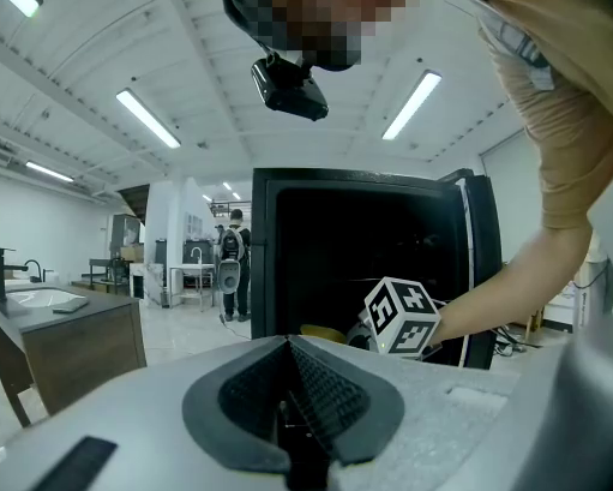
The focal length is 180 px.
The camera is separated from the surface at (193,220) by 4.05 metres.
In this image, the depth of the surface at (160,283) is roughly 3.00 metres.
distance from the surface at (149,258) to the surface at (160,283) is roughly 0.96 metres
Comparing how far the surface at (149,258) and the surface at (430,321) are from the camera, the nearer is the surface at (430,321).
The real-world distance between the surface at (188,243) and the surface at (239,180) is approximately 1.88 metres.
